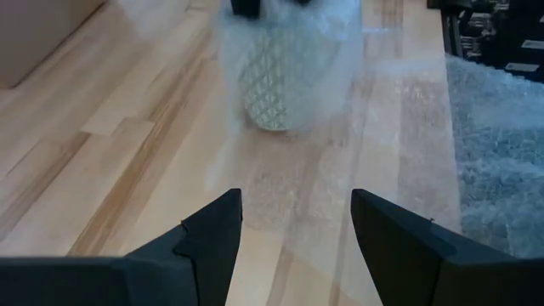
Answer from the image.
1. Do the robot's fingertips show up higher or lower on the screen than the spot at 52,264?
higher
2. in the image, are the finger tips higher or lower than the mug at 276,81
lower
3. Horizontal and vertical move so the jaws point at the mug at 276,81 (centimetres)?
left 0.8 cm, then up 3.5 cm
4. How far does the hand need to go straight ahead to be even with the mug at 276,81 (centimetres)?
14.9 cm
